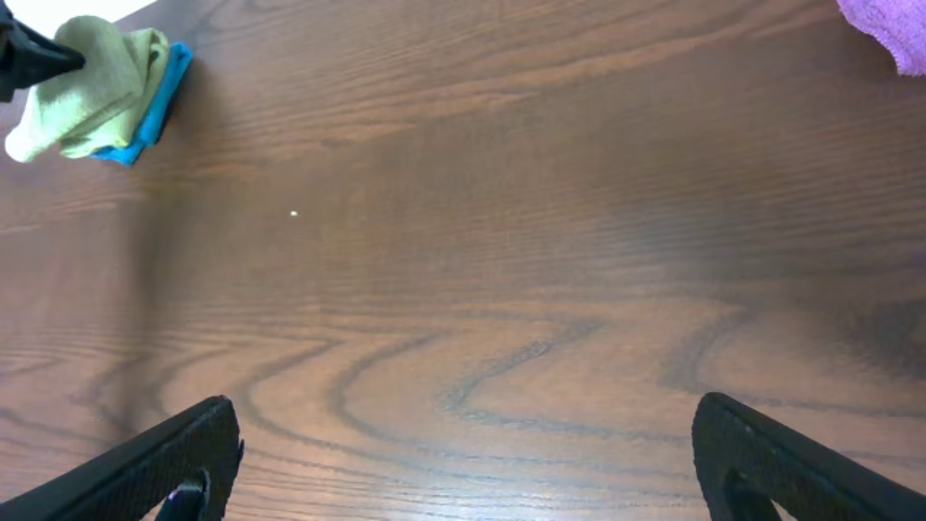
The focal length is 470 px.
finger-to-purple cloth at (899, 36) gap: 0.328 m
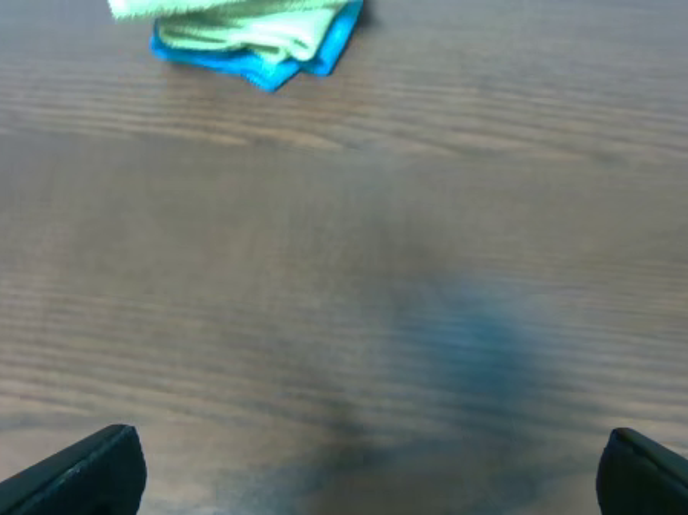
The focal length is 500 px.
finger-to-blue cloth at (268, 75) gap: 0.316 m
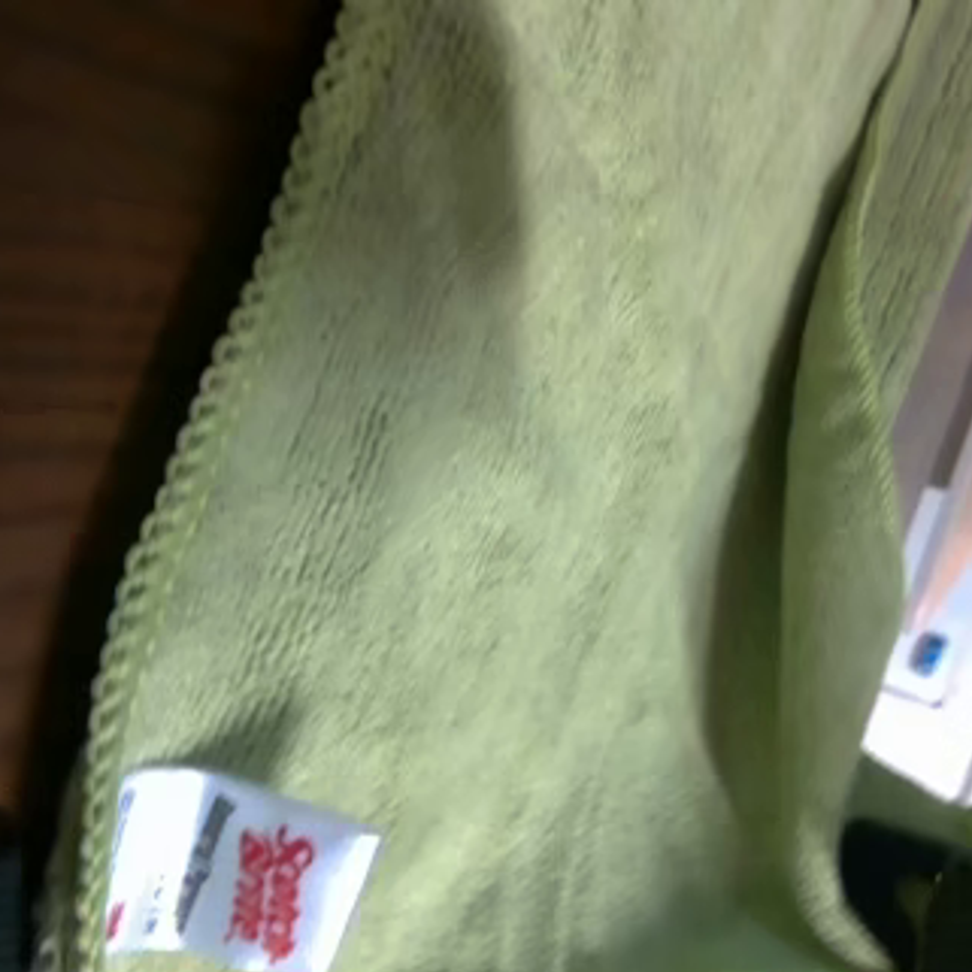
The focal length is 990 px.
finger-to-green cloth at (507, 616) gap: 0.077 m
